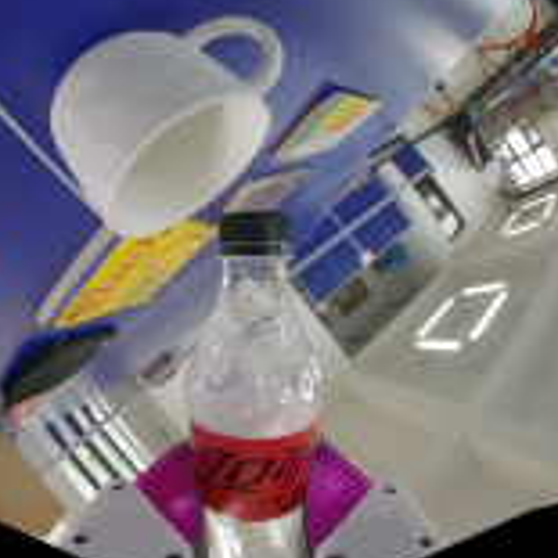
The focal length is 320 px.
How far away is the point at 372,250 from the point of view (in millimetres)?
6429

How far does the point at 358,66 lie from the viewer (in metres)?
0.33

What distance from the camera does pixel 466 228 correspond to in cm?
725.2

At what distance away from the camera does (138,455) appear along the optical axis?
15.383 ft

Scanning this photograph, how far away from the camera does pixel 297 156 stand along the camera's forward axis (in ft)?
1.68

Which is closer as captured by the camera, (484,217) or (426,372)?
(426,372)

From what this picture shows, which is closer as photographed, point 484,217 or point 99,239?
point 99,239

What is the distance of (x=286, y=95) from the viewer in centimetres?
30.2

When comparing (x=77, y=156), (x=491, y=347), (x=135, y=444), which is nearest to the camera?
(x=77, y=156)

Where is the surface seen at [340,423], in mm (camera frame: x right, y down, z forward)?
(1204, 2670, 5432)

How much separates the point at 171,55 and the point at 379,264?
29.877 feet

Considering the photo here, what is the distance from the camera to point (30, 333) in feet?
1.00

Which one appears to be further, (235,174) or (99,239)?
(99,239)

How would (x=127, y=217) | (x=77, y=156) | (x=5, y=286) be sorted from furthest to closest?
(x=5, y=286), (x=127, y=217), (x=77, y=156)

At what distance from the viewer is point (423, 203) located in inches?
272.22

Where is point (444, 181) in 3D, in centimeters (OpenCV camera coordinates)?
(446.6, -271.6, 733.2)

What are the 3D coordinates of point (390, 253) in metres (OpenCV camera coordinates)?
(3.117, -0.758, 8.419)

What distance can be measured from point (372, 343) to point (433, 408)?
11.216 ft

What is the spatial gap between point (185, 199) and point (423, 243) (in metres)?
8.07

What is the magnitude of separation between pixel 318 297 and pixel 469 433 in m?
4.10

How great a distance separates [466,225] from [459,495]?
22.836 ft

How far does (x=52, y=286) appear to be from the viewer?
275mm

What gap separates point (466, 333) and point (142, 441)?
6431 millimetres
